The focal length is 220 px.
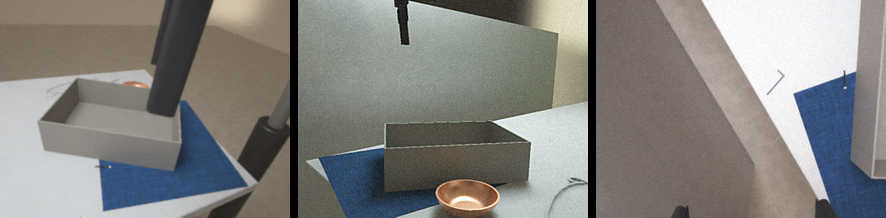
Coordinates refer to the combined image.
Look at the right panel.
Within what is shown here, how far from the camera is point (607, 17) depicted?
639mm

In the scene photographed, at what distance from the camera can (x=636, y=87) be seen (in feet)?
1.886

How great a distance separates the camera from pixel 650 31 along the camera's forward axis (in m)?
0.891

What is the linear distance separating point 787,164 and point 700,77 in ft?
2.276

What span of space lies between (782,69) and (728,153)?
625mm

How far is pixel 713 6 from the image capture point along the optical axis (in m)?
0.400

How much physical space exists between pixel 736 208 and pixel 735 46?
54.6 cm

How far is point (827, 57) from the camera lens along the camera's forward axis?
0.388 meters

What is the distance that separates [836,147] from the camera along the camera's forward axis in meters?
0.403

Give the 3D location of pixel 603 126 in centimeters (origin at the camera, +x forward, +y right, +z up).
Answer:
(40.6, -24.4, -3.1)

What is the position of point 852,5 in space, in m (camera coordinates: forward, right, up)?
(0.375, 0.190, 0.177)

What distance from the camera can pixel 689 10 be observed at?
4.006 ft

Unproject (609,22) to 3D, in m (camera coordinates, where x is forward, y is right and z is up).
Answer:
(0.635, -0.362, 0.239)

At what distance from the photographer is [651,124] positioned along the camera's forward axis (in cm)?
54.3

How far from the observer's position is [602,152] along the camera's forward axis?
0.372m

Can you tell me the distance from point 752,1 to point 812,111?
224 millimetres

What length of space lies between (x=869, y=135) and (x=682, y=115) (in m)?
0.564
